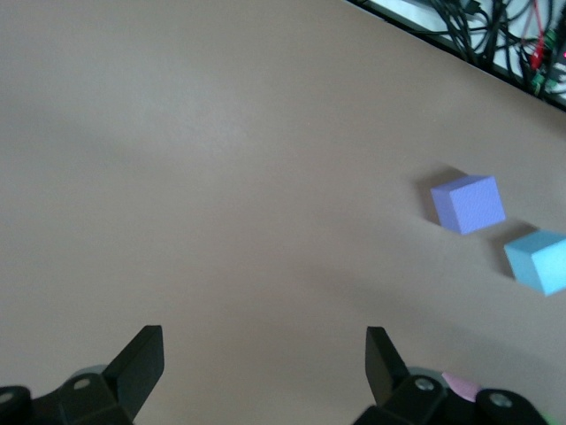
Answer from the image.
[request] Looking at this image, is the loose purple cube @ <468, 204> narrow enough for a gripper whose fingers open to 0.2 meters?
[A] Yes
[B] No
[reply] A
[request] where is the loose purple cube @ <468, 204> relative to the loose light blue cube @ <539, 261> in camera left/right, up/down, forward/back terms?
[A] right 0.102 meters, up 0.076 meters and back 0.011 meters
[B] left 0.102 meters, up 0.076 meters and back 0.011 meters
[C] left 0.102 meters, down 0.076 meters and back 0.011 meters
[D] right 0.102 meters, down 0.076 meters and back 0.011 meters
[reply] B
